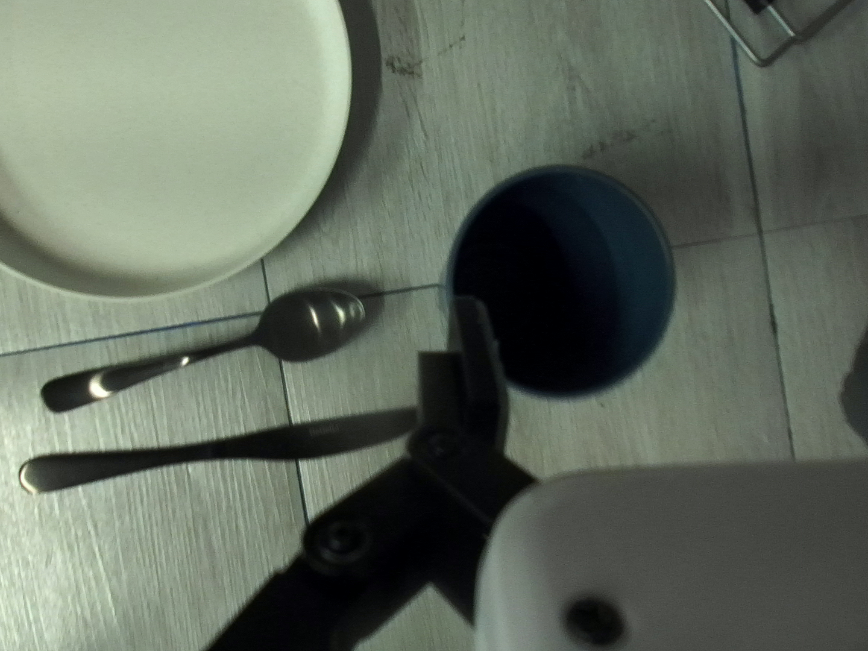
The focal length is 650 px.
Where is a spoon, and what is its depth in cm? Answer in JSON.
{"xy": [314, 317], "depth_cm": 36.8}
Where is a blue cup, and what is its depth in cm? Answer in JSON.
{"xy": [560, 256], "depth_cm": 34.6}
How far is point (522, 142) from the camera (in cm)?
39.5
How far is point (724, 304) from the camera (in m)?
0.404
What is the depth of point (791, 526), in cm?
7.5
